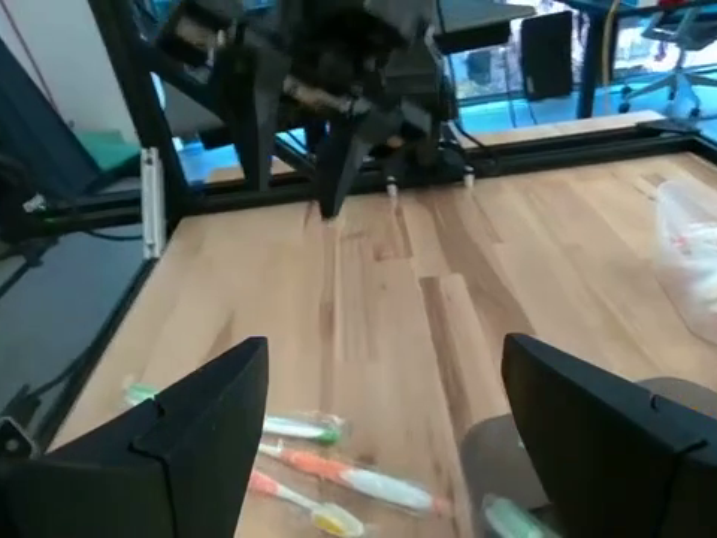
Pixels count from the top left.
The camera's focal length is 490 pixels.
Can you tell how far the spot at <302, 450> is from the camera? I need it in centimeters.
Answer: The spot at <302, 450> sits about 34cm away.
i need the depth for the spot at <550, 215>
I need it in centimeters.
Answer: The depth is 58cm.
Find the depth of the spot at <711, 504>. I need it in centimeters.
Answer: I'd say 5cm.
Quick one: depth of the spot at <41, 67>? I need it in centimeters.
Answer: 321cm from the camera.
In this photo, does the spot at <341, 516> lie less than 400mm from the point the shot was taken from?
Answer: Yes
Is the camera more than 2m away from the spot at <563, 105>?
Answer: Yes
